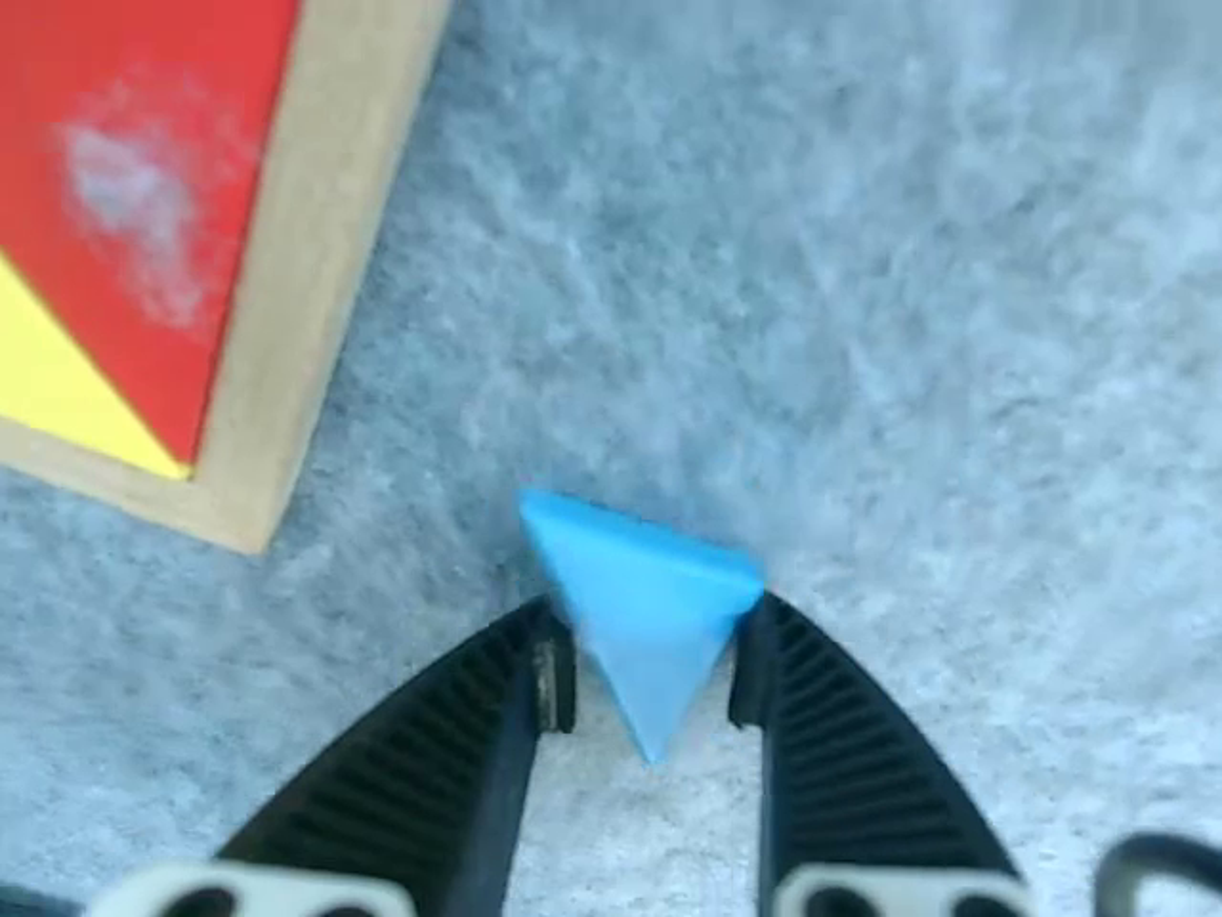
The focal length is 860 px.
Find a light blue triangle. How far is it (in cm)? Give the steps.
Position in the image: (640, 575)
Edge pixels: (574, 635), (728, 549)
Apparent size = sqrt((728 - 574)^2 + (635 - 549)^2) = 176 px
True size ≈ 2.3 cm
Depth = focal length * true size / apparent size = 860 * 2.3 / 176 = 11.2 cm
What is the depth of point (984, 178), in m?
0.083
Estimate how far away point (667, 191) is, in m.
0.087
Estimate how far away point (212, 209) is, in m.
0.082
